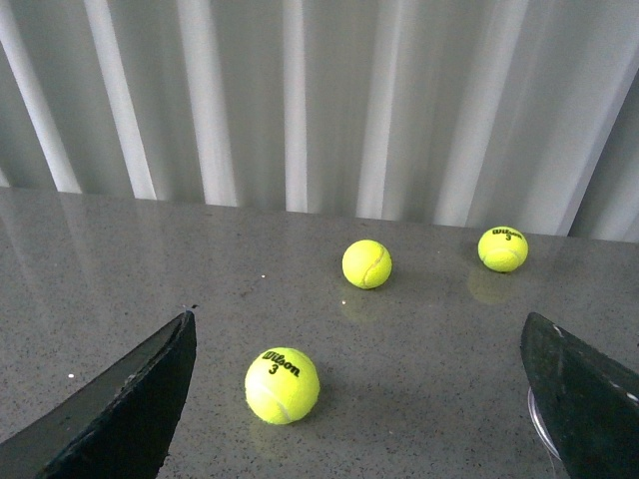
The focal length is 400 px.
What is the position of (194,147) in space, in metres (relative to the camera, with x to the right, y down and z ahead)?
(-0.228, -0.180, 0.727)

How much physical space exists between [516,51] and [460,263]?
0.316 meters

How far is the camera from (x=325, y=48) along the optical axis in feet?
1.952

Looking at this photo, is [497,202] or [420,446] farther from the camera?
[497,202]

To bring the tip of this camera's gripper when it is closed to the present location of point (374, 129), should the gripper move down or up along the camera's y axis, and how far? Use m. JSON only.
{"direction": "up", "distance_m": 0.210}

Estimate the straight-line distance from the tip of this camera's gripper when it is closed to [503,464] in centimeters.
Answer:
33.5

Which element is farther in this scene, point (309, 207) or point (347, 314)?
point (309, 207)

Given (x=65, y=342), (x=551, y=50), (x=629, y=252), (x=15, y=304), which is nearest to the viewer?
(x=65, y=342)

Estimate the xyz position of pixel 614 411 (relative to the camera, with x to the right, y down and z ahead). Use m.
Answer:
(0.054, 0.030, 0.072)

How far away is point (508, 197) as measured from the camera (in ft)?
2.281

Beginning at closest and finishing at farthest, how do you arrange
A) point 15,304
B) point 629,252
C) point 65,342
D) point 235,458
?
point 235,458
point 65,342
point 15,304
point 629,252

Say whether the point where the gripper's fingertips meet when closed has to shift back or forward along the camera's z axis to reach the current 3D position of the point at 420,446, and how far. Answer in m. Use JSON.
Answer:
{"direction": "forward", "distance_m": 0.258}

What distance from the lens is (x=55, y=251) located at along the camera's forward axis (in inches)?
24.01

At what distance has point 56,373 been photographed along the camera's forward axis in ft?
1.358

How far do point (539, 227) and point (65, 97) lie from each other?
2.880ft

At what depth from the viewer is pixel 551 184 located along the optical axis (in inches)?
26.18

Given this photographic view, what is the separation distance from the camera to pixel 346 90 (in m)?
0.632

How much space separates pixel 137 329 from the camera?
0.472 m

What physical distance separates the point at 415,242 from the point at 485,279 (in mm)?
131

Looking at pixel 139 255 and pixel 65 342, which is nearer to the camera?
pixel 65 342

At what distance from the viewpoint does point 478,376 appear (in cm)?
42.9

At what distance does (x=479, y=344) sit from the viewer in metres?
0.470

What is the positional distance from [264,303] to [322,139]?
306 mm

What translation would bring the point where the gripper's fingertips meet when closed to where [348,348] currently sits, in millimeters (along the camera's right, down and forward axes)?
(26, 97, 357)

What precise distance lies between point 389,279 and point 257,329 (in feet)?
0.683

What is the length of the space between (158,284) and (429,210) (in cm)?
47.5

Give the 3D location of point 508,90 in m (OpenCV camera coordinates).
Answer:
(0.284, -0.233, 0.593)
